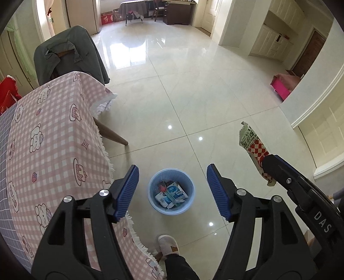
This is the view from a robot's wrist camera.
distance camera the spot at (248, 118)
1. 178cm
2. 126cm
2
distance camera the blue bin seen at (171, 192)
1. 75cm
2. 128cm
1
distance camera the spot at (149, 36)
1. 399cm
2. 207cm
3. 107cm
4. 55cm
2
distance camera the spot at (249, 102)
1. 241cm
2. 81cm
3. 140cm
3
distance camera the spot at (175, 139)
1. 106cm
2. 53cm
1
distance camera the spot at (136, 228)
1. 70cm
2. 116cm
1
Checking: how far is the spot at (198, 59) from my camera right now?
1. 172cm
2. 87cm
1
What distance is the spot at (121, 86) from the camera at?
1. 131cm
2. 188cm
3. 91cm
1
